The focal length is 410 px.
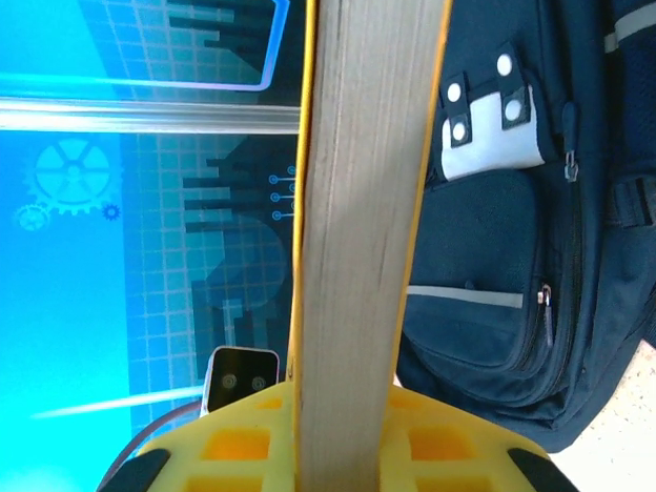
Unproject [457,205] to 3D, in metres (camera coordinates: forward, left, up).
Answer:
(0.348, -0.110, 0.034)

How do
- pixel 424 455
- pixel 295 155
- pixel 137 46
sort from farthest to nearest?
pixel 295 155, pixel 137 46, pixel 424 455

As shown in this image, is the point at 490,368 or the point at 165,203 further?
the point at 165,203

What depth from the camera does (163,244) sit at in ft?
2.45

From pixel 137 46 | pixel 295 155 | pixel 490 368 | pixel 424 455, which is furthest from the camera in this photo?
pixel 295 155

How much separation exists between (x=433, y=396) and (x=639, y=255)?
0.24 m

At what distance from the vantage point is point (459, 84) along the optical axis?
0.34 m

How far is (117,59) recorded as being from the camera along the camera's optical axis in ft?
2.07

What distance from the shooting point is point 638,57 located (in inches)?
8.54

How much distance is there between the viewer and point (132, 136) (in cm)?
76.4

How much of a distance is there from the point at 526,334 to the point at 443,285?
0.11 metres

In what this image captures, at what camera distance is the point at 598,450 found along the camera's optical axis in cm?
28.9

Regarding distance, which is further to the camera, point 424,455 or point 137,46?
point 137,46

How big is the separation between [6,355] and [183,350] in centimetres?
26.5

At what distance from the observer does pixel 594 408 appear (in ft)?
0.90

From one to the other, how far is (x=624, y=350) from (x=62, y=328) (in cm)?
76.0

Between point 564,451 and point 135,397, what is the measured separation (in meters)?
0.64

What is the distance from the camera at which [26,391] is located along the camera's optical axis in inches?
25.29

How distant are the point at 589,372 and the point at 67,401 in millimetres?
730

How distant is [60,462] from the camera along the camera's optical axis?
25.15 inches

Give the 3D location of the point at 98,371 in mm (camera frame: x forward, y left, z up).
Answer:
(680, 383, -210)

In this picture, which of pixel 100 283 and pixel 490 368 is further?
pixel 100 283

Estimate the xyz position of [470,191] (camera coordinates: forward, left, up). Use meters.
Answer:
(0.332, -0.115, 0.044)
